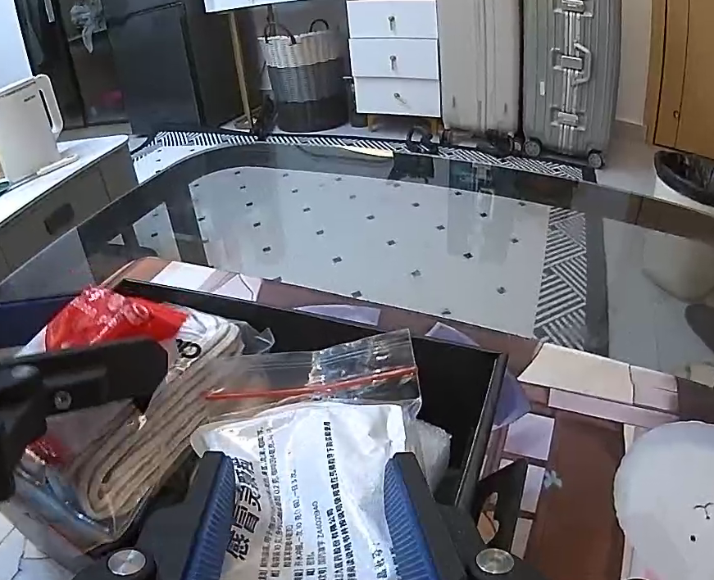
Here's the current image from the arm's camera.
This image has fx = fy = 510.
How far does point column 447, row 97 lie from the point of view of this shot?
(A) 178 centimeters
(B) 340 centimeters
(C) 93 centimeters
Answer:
A
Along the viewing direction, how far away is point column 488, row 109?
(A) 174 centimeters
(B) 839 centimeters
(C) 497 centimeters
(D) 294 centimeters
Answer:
A
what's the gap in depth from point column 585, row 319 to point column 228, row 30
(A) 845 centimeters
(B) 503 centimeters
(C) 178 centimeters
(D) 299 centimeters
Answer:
C
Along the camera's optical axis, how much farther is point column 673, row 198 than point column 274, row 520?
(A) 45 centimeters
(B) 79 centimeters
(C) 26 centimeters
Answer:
B
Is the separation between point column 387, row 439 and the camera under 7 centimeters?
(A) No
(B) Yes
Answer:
A
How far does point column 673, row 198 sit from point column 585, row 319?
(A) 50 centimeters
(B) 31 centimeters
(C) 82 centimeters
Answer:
C
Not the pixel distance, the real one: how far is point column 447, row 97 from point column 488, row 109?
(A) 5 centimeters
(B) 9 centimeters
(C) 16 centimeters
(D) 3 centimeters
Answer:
C
